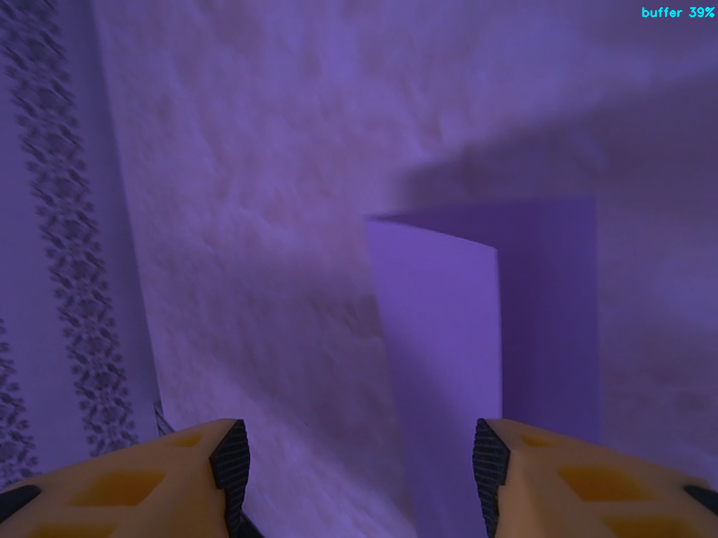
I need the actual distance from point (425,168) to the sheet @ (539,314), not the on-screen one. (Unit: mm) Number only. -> 80
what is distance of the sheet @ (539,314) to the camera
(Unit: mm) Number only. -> 171
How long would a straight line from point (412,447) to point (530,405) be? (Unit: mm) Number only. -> 85
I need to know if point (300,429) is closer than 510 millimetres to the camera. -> yes
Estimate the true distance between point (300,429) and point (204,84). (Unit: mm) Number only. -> 288
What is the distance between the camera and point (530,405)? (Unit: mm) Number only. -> 181
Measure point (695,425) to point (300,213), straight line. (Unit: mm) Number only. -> 224
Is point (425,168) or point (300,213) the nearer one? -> point (425,168)
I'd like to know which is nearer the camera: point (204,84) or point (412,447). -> point (412,447)
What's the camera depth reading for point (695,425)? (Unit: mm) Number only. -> 137
